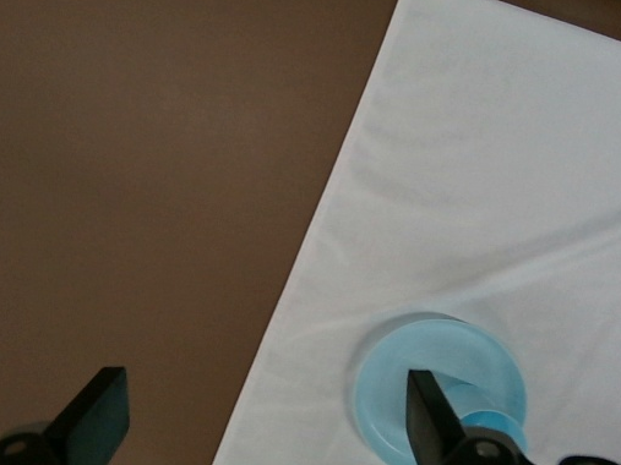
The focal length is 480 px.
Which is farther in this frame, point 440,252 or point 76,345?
point 76,345

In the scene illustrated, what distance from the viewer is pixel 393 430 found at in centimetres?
54.2

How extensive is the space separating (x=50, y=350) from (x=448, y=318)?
47.4 centimetres

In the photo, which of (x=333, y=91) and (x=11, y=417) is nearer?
(x=333, y=91)

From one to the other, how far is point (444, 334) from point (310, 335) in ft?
0.48

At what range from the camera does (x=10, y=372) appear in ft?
1.90

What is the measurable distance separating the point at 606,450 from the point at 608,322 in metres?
0.14

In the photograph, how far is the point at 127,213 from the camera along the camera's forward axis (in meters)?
0.55

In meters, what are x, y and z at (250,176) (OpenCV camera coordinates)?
(-0.068, -0.063, 0.534)

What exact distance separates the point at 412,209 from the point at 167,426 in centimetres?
38.6

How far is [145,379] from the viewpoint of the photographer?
56.6 centimetres

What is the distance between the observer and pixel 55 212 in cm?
55.7

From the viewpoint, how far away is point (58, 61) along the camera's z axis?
54.0 centimetres

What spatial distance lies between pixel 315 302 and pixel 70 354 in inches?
12.10

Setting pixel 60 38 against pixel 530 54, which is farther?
pixel 60 38

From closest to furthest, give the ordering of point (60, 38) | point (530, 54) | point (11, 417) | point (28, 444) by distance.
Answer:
point (28, 444) < point (530, 54) < point (60, 38) < point (11, 417)

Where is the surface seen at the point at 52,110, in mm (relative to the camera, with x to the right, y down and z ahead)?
(-306, -144, 545)

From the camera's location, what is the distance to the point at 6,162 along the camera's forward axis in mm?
556

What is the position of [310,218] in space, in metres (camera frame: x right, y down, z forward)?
(0.000, -0.016, 0.533)

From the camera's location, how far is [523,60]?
49.8cm

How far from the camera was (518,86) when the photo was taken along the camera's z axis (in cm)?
50.1

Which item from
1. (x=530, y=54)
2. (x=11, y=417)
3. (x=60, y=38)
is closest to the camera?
(x=530, y=54)

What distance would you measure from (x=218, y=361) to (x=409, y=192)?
0.29m
